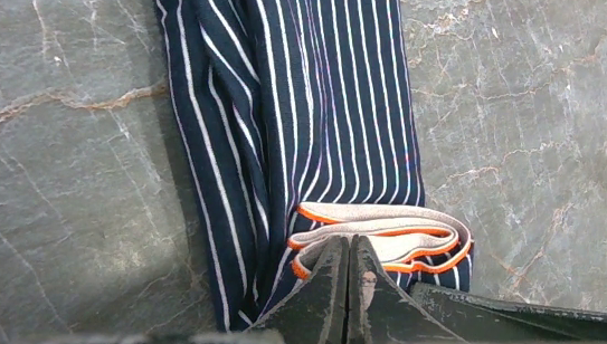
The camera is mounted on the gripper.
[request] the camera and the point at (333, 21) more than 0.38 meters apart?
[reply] no
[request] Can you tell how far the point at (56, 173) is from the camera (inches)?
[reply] 4.8 inches
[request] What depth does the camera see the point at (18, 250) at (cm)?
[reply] 11.6 centimeters
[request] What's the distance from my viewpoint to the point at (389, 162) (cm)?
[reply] 18.0 centimeters
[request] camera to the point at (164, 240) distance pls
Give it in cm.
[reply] 13.5 centimeters
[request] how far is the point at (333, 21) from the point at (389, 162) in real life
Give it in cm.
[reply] 5.5 centimeters
